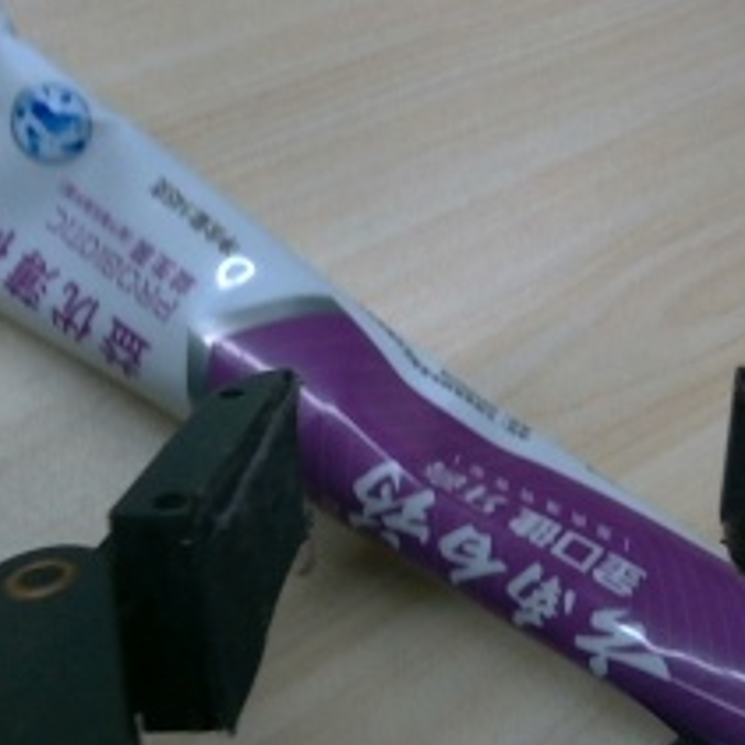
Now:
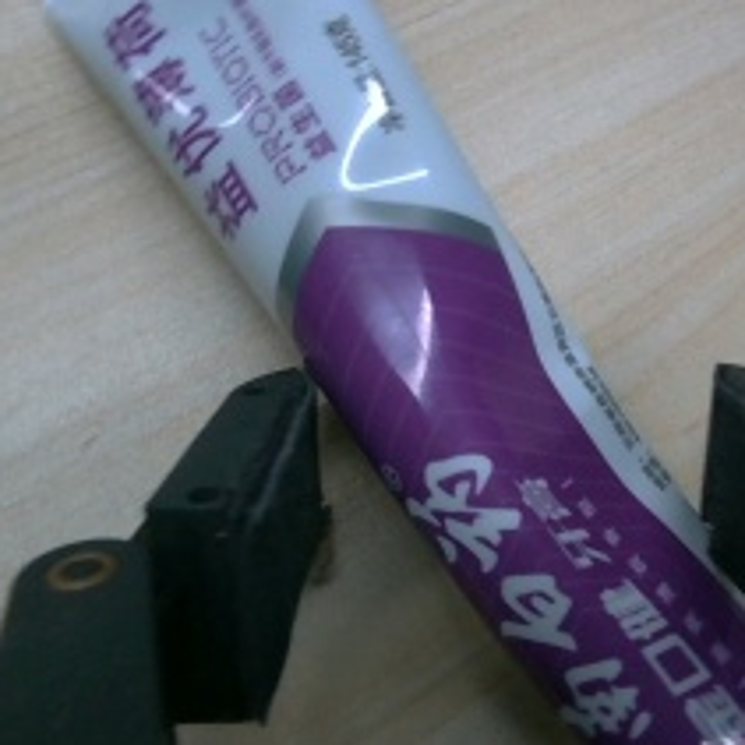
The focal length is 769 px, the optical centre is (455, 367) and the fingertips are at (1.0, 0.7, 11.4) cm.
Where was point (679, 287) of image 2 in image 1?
[549, 314]
